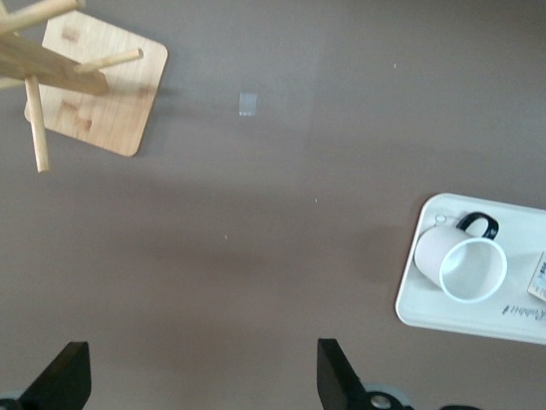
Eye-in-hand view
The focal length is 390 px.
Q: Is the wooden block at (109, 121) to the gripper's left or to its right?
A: left
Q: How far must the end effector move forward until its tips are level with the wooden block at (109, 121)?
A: ~388 millimeters
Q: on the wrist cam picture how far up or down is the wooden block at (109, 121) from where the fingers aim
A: up: 143 millimeters
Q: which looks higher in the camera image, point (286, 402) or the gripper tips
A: the gripper tips
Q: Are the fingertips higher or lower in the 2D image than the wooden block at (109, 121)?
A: lower
